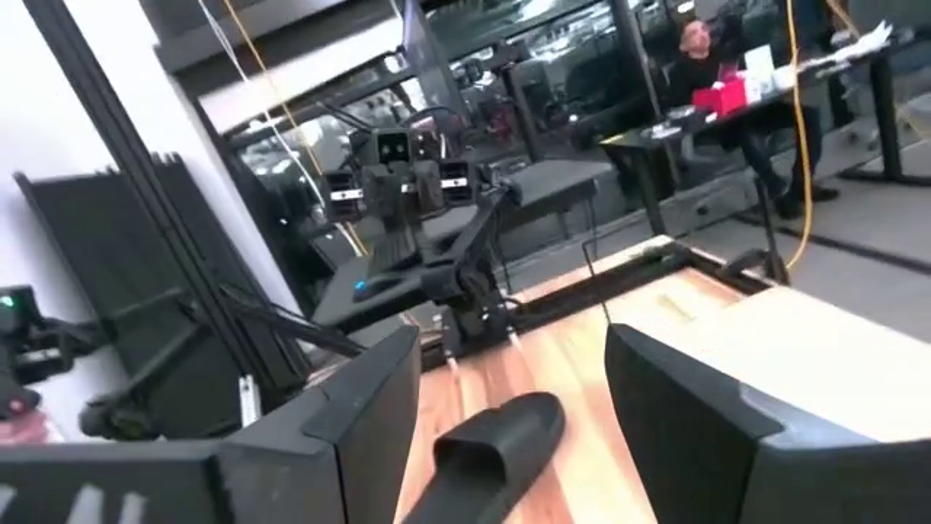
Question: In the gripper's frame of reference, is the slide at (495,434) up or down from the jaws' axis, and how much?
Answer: down: 26.1 centimetres

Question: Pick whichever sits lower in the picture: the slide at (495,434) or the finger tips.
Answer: the slide at (495,434)

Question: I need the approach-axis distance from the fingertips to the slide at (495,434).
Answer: 27.3 centimetres

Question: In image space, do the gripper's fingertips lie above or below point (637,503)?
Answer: above

